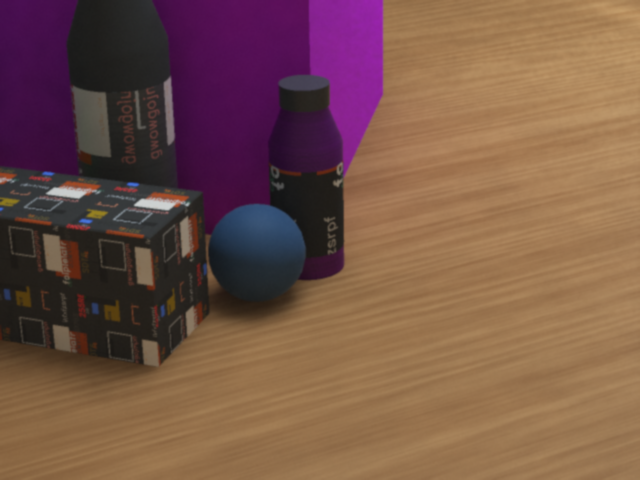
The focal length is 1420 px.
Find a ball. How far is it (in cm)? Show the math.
Position in the image: (256, 252)
Edges: (256, 204), (256, 301)
Apparent span = 301 - 204 = 97 px
Physical span ~ 5.6 cm
Distance = focal length * physical span / apparent span = 1420 * 5.6 / 97 = 82.0 cm
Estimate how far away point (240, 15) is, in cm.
85.8
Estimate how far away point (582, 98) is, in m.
1.16
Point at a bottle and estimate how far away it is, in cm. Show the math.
Position in the image: (309, 172)
Edges: (303, 75), (308, 279)
Apparent span = sqrt((308 - 303)**2 + (279 - 75)**2) = 204 px
Physical span ~ 12.2 cm
Distance = focal length * physical span / apparent span = 1420 * 12.2 / 204 = 84.9 cm
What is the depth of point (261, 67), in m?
0.87
